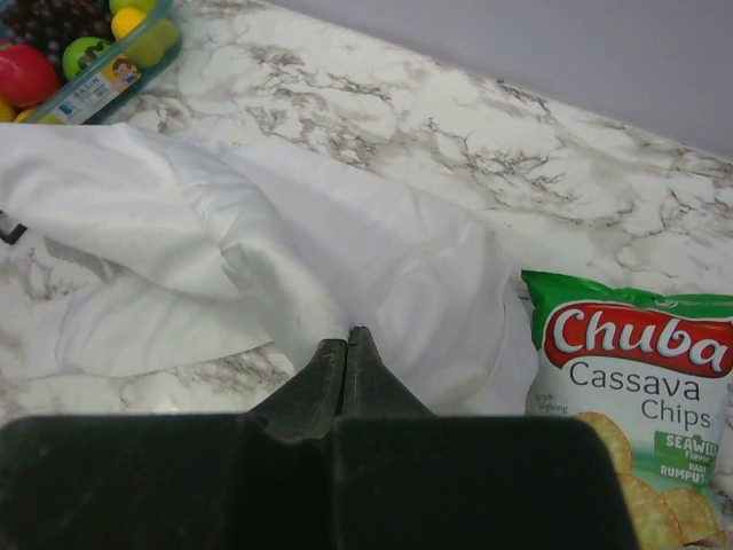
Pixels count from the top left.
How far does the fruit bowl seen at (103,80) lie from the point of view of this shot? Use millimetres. 608 mm
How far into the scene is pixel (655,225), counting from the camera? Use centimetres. 45.6 cm
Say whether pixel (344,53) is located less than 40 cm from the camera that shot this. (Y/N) N
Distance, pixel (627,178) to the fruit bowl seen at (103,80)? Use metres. 0.672 m
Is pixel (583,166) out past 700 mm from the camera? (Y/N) N
